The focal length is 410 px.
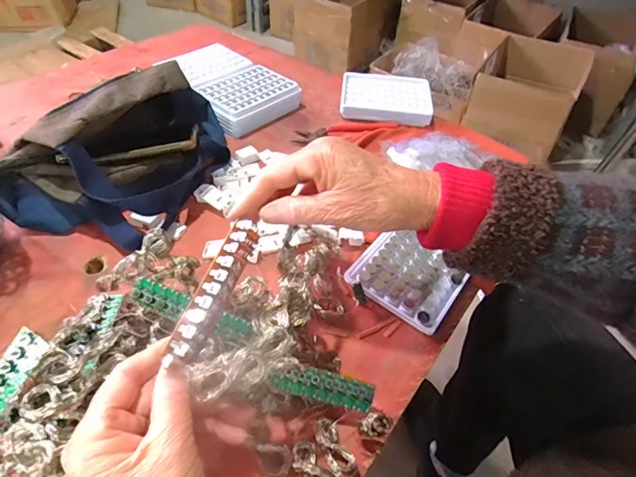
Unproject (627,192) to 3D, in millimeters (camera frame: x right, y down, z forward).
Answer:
(208, -31, 273)

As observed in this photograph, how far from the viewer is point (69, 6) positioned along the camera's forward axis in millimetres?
2100

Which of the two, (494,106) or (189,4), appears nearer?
(494,106)

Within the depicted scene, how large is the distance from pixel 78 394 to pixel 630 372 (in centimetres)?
49.8

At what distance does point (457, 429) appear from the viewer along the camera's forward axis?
2.078 feet

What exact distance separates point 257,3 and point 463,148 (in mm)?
1891

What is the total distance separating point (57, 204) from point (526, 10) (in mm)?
1919

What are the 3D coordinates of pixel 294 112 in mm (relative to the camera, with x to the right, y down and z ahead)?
(-35, -187, 601)

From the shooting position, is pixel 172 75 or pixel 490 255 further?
pixel 172 75

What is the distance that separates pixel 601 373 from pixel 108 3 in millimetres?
2755

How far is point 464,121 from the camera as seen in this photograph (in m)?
1.348

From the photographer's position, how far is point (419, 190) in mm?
272

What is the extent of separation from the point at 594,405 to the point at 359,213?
0.385 metres

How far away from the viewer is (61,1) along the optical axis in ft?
6.622

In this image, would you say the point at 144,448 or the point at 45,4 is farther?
the point at 45,4

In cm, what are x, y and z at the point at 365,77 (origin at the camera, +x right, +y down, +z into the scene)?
(7.3, -25.1, 63.4)

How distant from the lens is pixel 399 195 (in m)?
0.270

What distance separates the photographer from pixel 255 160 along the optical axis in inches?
19.84

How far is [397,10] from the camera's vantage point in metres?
1.742

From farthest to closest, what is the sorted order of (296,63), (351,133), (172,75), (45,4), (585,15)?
(45,4) → (585,15) → (296,63) → (351,133) → (172,75)

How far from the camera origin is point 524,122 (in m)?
1.263

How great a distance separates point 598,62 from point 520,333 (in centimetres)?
133.8

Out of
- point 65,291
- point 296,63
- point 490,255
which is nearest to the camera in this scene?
point 490,255
